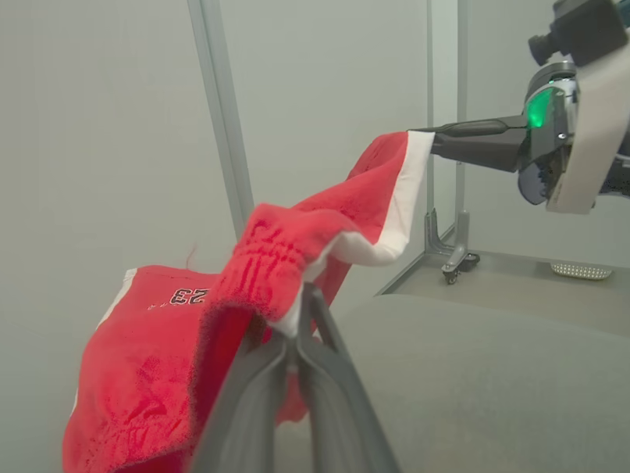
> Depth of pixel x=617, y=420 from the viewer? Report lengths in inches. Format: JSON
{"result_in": 15.0}
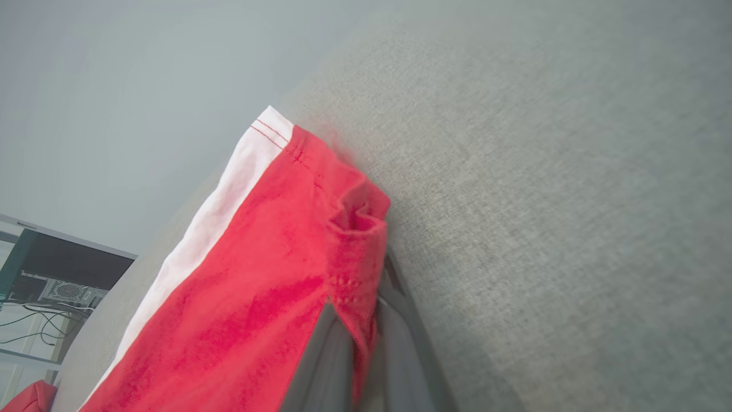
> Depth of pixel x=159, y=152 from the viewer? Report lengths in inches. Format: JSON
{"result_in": 22.5}
